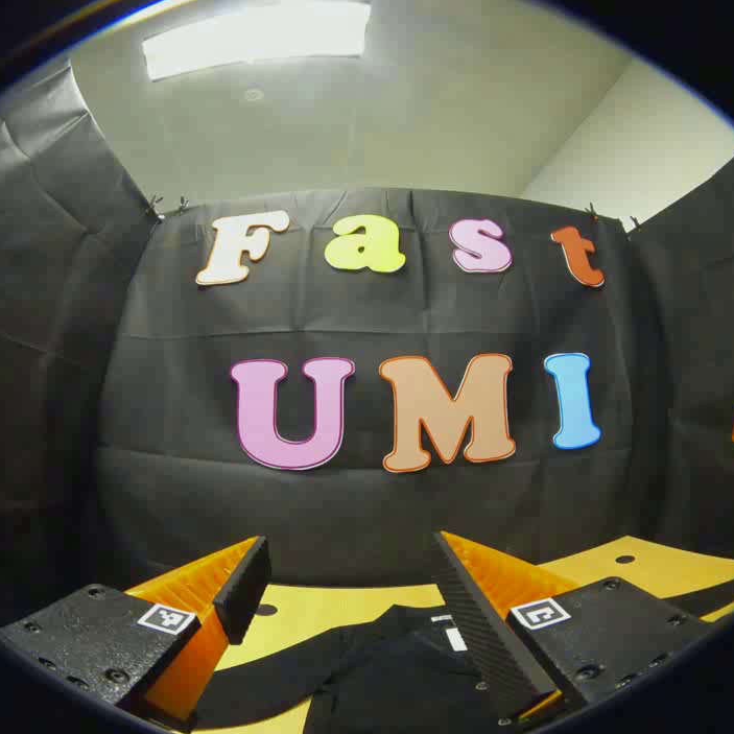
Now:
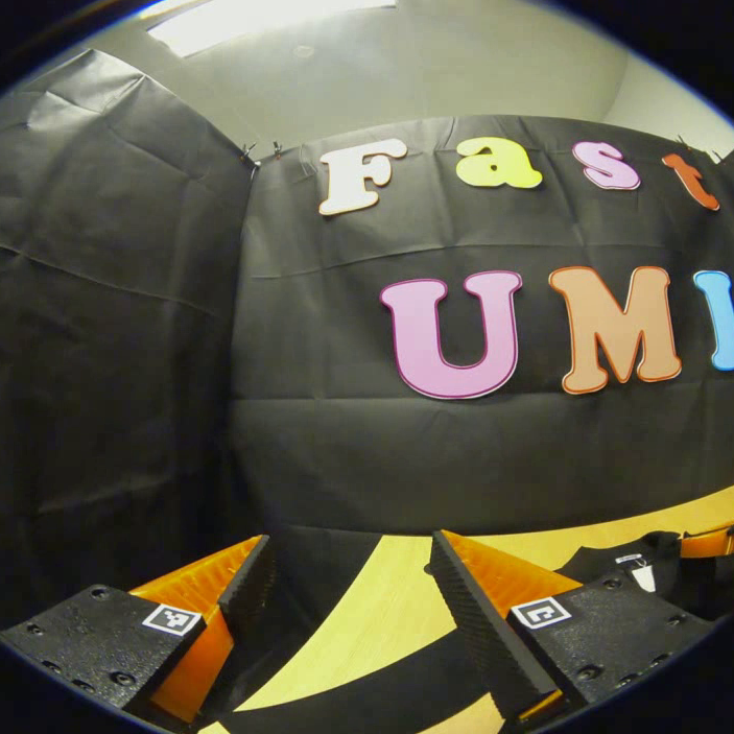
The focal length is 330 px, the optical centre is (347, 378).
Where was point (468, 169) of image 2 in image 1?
[336, 250]
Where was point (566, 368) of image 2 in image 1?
[387, 449]
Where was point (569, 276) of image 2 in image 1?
[400, 365]
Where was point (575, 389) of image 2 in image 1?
[396, 469]
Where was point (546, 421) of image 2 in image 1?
[369, 494]
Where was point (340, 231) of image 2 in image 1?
[209, 302]
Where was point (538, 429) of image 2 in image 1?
[355, 501]
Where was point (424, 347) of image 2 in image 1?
[262, 421]
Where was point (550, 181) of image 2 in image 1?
[413, 264]
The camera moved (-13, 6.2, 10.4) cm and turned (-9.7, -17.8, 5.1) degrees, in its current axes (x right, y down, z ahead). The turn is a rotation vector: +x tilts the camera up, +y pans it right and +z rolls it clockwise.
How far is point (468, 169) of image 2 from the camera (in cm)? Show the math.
In image 1: (336, 250)
Lens distortion: too large to triangulate
Depth: about 65.5 cm
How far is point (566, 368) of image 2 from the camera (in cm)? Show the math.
In image 1: (387, 449)
Lens distortion: too large to triangulate
Depth: about 56.5 cm
